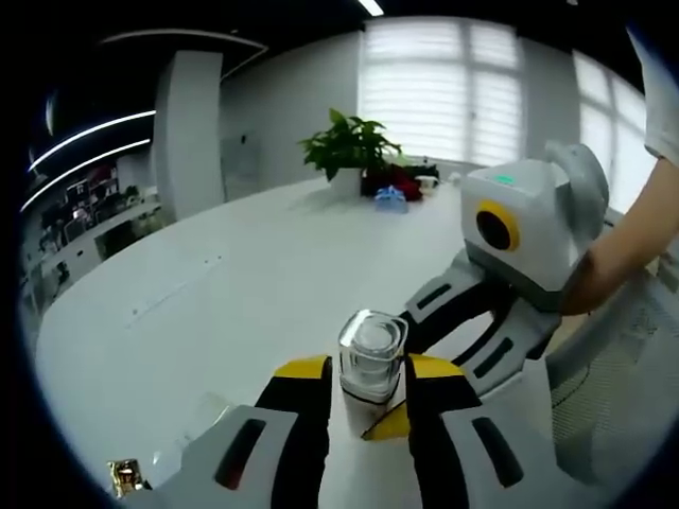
**What's the length of the vector from the small bottle at (372, 344) to the round white table at (265, 276)? (in mm) Leave out the unit.**
316

**I wonder if the round white table at (265, 276) is further away from the camera than the potted plant at (350, 148). (yes/no)**
No.

**Distance from camera: which is greater, the small bottle at (372, 344) or the spot at (532, 139)?**
spot at (532, 139)

**Estimate depth: the spot at (229, 159). (in mm) Leave out the unit.**
2694

